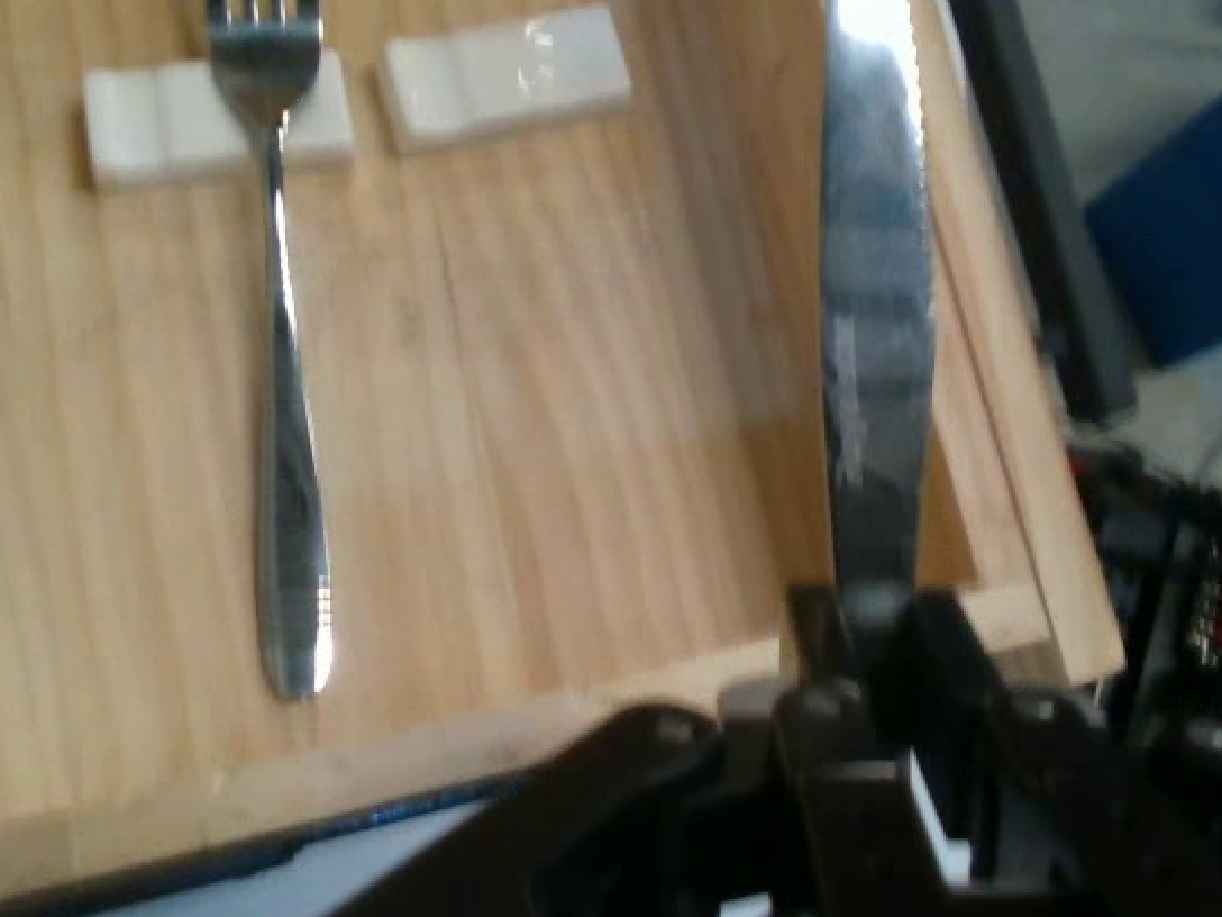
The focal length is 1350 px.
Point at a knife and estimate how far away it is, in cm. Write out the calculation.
Pixel: (877, 333)
Endpoints: (820, 264), (930, 261)
Apparent size = sqrt((930 - 820)^2 + (264 - 261)^2) = 110 px
Actual size: about 1.5 cm
Distance from the camera = focal length * actual size / apparent size = 1350 * 1.5 / 110 = 18.4 cm
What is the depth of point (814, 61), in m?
0.374
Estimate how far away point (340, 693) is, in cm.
38.1
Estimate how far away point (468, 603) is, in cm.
39.4
